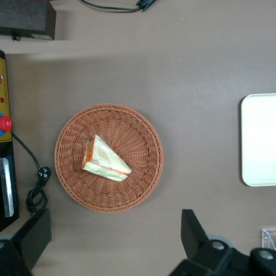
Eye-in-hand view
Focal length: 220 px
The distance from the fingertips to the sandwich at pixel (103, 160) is 0.388m.
